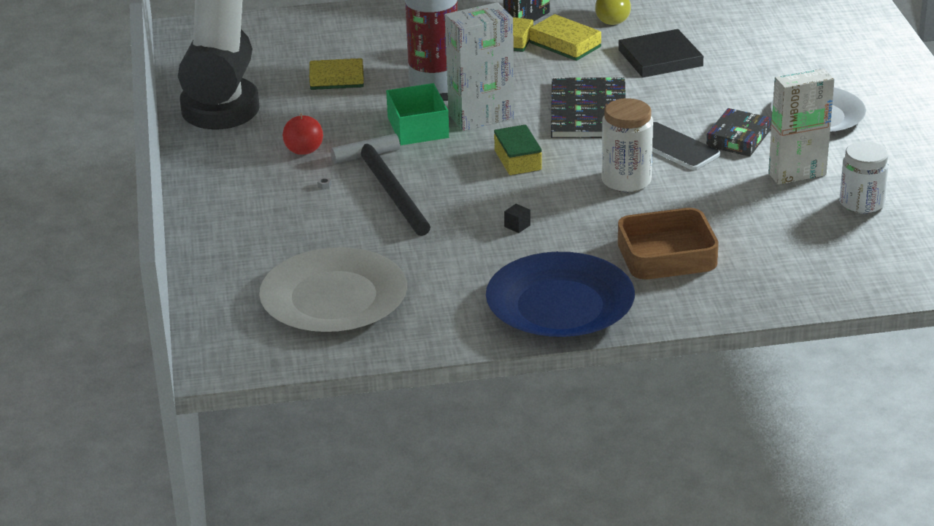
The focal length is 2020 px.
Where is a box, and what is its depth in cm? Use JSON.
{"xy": [800, 126], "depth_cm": 313.3}
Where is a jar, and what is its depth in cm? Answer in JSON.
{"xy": [627, 145], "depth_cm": 312.0}
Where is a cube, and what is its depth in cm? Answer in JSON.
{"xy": [517, 218], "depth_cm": 307.2}
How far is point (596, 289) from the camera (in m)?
2.95
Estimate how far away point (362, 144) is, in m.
3.27
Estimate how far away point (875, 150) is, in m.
3.08
